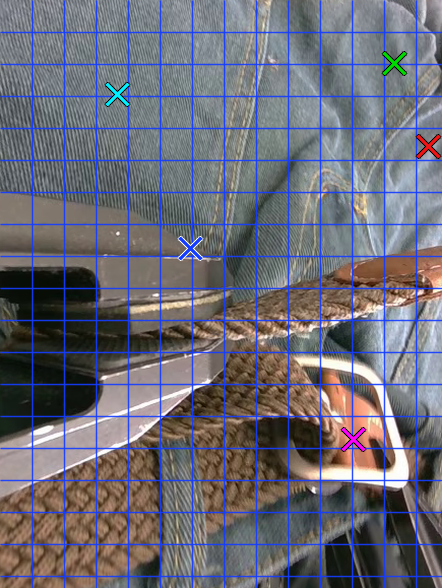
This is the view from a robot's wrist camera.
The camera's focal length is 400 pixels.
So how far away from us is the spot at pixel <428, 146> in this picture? I'd estimate 222 mm.
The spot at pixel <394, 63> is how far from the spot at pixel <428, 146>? Best guess: 49 mm.
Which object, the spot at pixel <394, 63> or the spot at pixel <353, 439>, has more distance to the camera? The spot at pixel <394, 63> lies farther out.
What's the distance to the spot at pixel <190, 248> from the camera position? The spot at pixel <190, 248> sits about 70 mm away.
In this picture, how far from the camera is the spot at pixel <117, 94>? That's 132 mm.
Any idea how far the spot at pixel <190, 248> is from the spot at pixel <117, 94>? 90 mm
